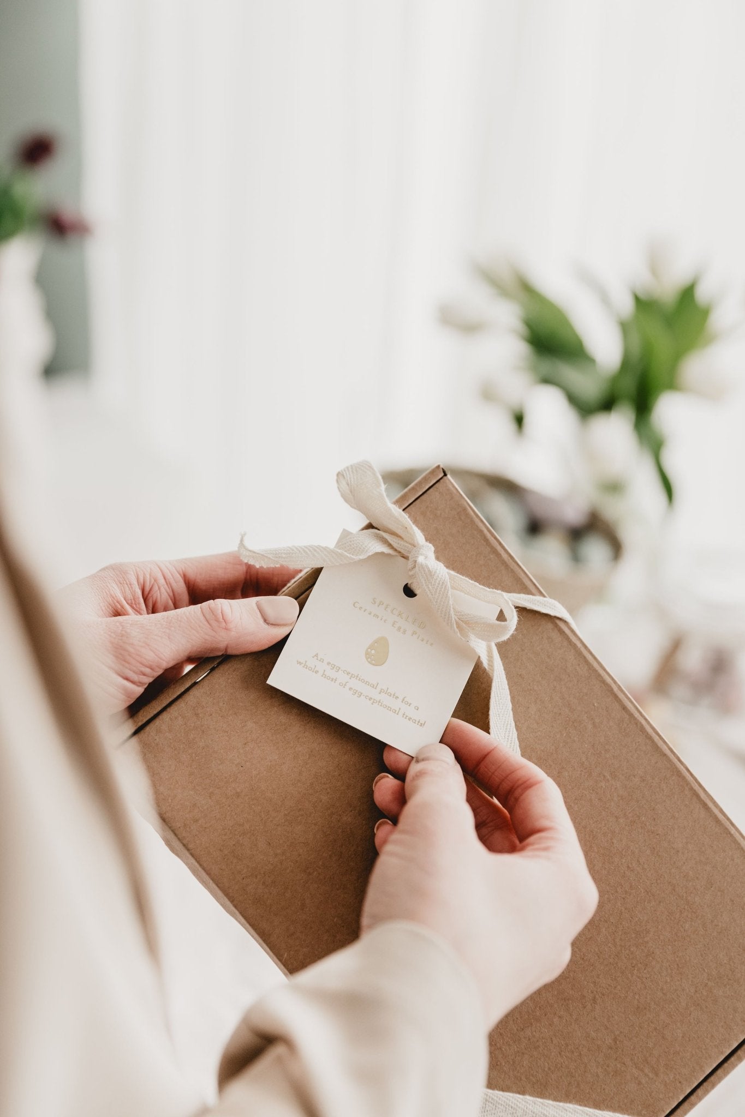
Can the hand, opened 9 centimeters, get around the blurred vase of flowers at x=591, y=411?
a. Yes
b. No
b. No

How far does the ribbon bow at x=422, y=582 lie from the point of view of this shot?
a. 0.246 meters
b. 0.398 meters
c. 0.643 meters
b. 0.398 meters

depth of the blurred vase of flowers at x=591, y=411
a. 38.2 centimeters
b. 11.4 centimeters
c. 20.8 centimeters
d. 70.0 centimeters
d. 70.0 centimeters

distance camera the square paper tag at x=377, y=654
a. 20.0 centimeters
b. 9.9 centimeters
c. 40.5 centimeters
c. 40.5 centimeters

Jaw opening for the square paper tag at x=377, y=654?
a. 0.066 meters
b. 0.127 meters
a. 0.066 meters

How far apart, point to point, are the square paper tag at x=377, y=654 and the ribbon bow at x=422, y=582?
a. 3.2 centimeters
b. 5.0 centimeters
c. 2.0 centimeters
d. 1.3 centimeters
a. 3.2 centimeters

